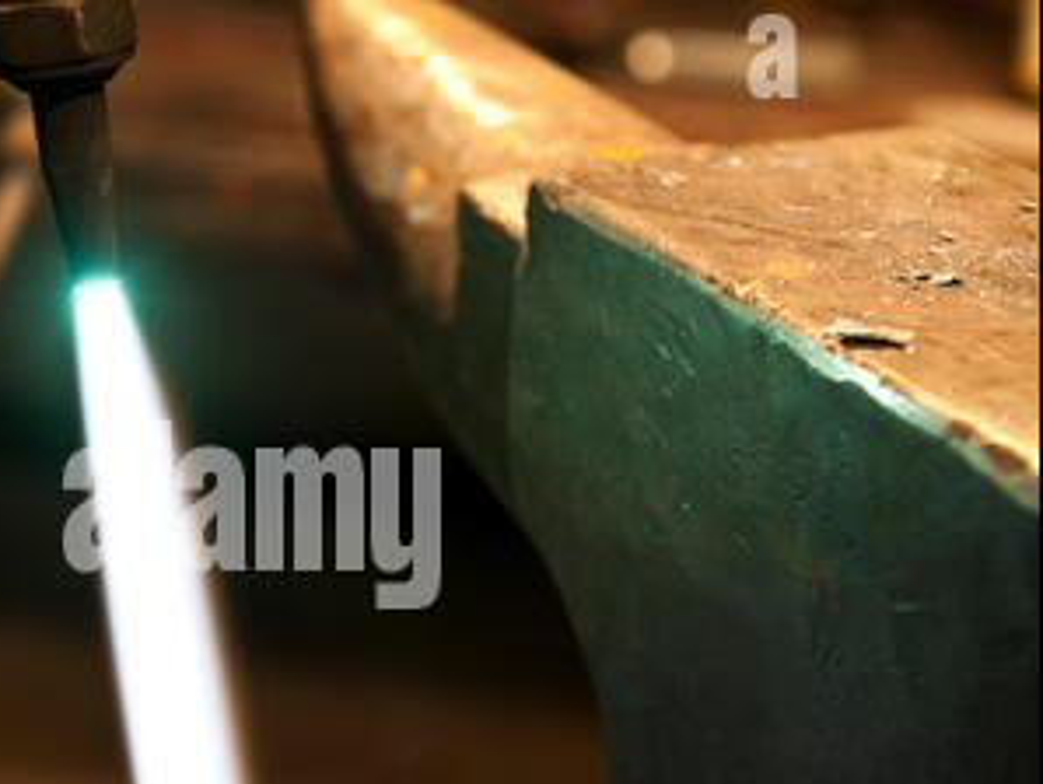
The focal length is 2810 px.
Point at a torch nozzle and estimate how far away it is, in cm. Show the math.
Pixel: (78, 173)
Edge pixels: (64, 85), (96, 274)
Apparent size = sqrt((96 - 64)^2 + (274 - 85)^2) = 192 px
Real size ≈ 3.5 cm
Depth = focal length * real size / apparent size = 2810 * 3.5 / 192 = 51.2 cm
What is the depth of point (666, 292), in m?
0.50
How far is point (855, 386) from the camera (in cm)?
47.5
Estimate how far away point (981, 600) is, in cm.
46.1
